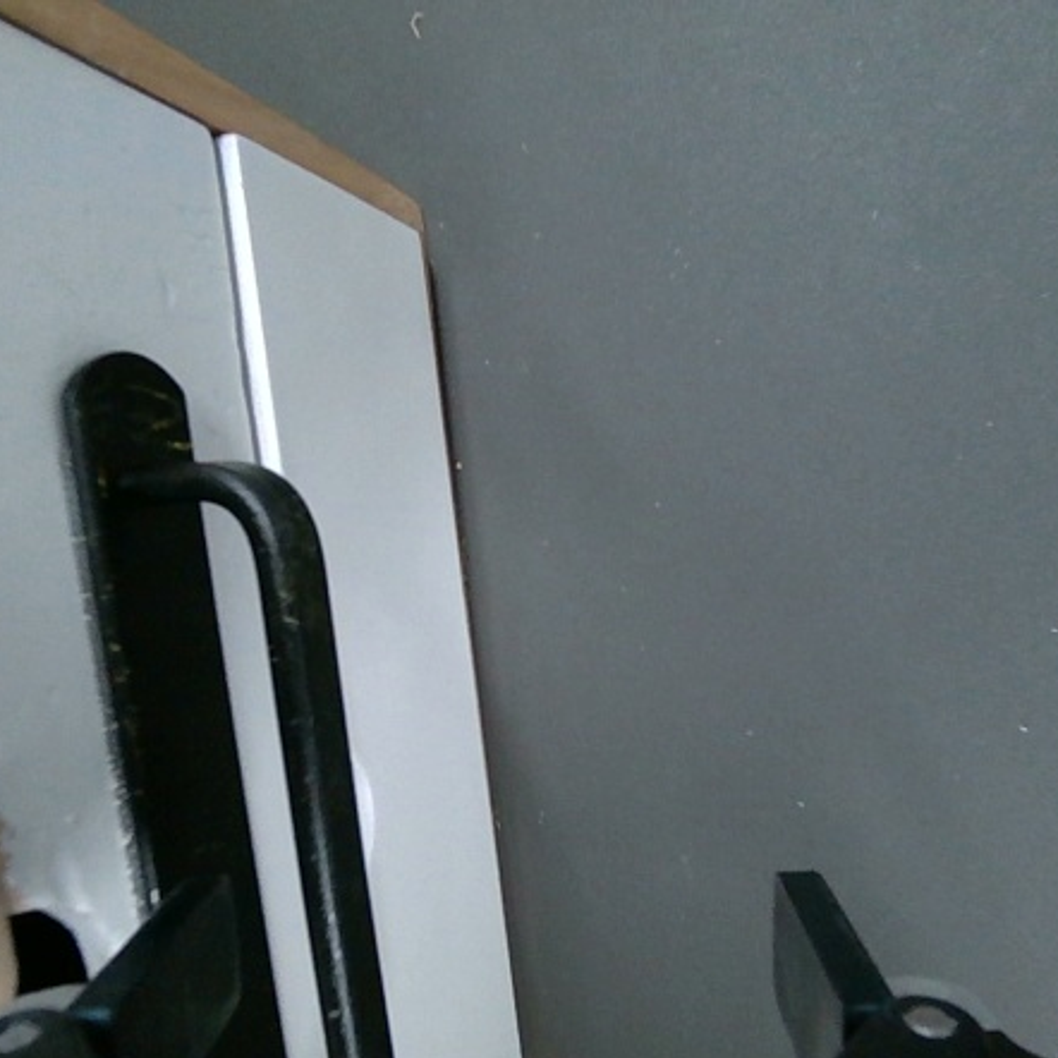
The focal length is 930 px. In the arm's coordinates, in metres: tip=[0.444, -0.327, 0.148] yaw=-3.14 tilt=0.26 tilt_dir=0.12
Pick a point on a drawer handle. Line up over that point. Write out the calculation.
Drawer handle: pixel (307, 793)
Going straight down, the gripper lands at: (654, 712)
Error right in the picture ≈ -0.035 m
Error up in the picture ≈ 0.026 m (measured parallel to the ground, though from here the point appears below the landing spot)
Picture right, in the arm's axes = (cos(yaw), sin(yaw)) = (cos(-3.14), sin(-3.14)) = (-1.000, -0.002)
Picture up, in the arm's axes = (-sin(yaw), cos(yaw)) = (0.002, -1.000)
Move = error right * picture right + error up * picture up = -0.035 * (-1.000, -0.002) + 0.026 * (0.002, -1.000) = (0.035, -0.026) m
Goal = tip + move = (0.444, -0.327) + (0.035, -0.026) = (0.479, -0.353) m
Length of the move = sqrt(0.035^2 + (-0.026)^2) = 0.044 m
Lined up already (within 0.02 m)? 0.044 >= 0.02, so no
